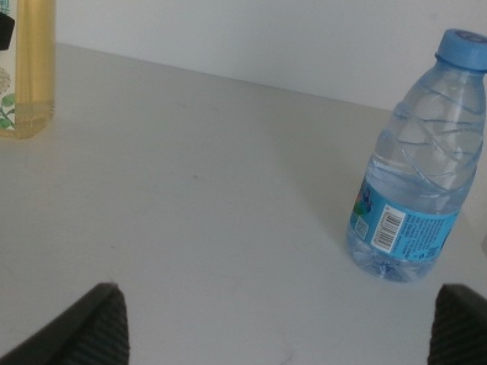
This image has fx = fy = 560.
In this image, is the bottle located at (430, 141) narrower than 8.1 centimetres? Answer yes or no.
yes
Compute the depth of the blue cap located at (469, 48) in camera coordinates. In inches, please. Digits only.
12.4
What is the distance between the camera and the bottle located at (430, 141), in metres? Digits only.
0.341
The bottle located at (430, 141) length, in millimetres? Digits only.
172
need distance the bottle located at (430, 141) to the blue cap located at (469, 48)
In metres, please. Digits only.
0.059
